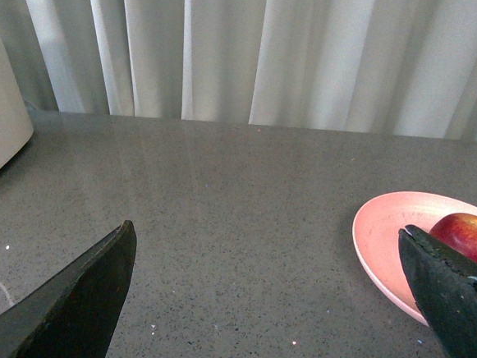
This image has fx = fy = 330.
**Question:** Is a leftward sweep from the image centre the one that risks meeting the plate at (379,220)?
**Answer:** No

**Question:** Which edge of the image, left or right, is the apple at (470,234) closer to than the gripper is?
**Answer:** Right

